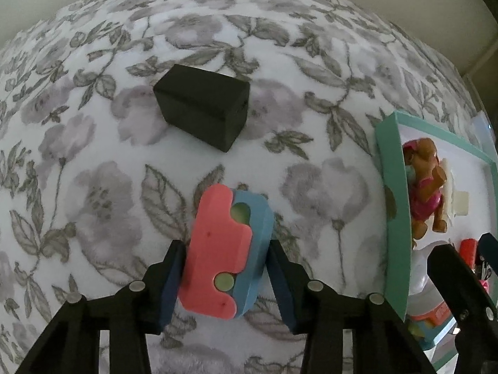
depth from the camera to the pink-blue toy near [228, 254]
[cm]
From where the picture was taken, the pink-blue toy near [228, 254] is about 10.4cm away.
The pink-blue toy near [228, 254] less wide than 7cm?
Yes
